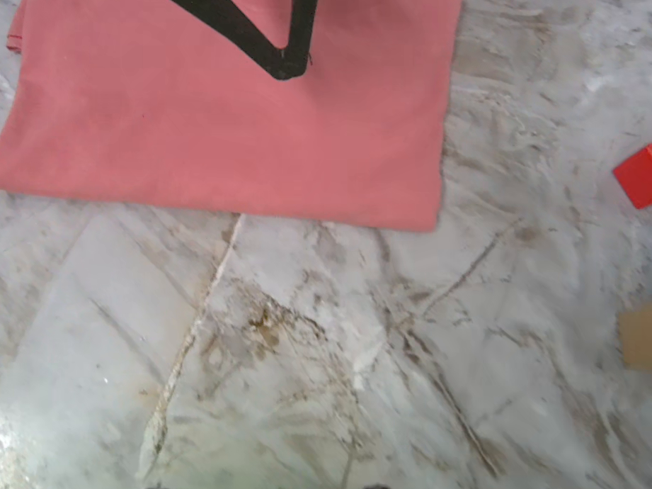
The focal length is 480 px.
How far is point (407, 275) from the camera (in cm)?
27.4
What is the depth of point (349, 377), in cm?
25.2
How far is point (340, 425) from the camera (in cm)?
24.3
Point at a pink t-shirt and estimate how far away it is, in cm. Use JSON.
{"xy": [149, 115], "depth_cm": 29.3}
